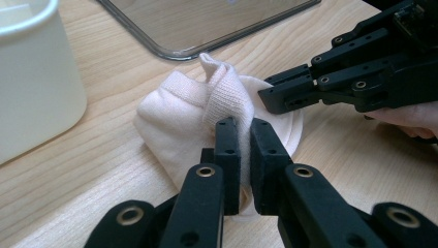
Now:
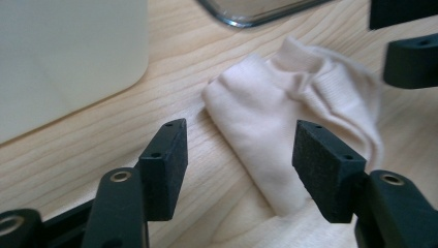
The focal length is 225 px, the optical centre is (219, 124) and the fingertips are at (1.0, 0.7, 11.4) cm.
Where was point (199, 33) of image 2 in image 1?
[140, 70]
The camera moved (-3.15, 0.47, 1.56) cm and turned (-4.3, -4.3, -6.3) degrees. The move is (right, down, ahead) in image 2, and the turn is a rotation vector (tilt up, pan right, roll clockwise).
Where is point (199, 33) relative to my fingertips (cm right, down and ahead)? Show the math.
Match in image 1: (140, 70)
Lens distortion: small
With the camera's turn undone = (140, 70) rotated by (4.3, 4.3, 6.3) degrees = (164, 46)
Parallax in x = 164 - 199 = -35 px
Pixels from centre = 164 - 219 = -55 px
Depth = (focal length · move right - pixels from centre · move ahead) / parallax = (225 · (-3.15) - (-55) · 1.56) / (-35) = (-708.75 - (-85.8)) / (-35) = -622.95 / (-35) = 17.8 cm
Right of the camera = (x - centre x) · depth / focal length = (199 - 219) · 17.8 / 225 = -1.6 cm
Down from the camera = (y - centre y) · depth / focal length = (33 - 124) · 17.8 / 225 = -7.2 cm
From the fingertips = (right, down, depth) - fingertips = (-1.6, -7.2, 17.8) - (1.0, 0.7, 11.4) = (-2.6, -7.9, 6.4) cm
Between the fingers? no
